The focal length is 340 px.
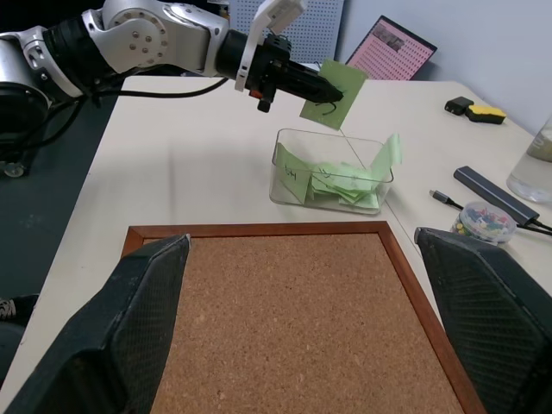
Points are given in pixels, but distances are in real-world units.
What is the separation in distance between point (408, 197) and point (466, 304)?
1.382 feet

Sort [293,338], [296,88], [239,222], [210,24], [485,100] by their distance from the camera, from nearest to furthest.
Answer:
[293,338], [210,24], [296,88], [239,222], [485,100]

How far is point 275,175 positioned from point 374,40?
91.9cm

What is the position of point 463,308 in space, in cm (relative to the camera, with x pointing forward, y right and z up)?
(7.9, 4.5, -2.3)

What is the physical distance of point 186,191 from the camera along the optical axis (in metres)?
0.433

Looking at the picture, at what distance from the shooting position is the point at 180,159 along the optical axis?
48.6 cm

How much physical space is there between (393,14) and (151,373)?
1.301 metres

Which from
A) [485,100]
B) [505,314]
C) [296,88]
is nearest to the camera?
[505,314]

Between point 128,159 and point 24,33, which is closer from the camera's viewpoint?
point 24,33

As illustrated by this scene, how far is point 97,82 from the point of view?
32.5cm

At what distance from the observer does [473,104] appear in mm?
741

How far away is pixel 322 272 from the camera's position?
33.9 centimetres

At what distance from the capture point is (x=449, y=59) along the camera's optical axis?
883 mm

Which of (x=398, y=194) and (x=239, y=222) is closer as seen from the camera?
(x=239, y=222)

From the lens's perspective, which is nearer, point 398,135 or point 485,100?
point 398,135

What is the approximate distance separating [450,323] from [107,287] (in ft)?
0.266

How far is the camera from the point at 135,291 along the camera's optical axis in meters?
0.066

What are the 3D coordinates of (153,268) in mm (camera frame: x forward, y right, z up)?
(74, -26, -13)

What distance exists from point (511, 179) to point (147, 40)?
528mm

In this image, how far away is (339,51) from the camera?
1.521m

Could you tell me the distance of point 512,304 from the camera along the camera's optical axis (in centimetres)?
6.2

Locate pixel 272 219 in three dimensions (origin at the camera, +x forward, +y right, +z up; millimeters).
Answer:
(405, 0, -14)

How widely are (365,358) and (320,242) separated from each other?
130mm
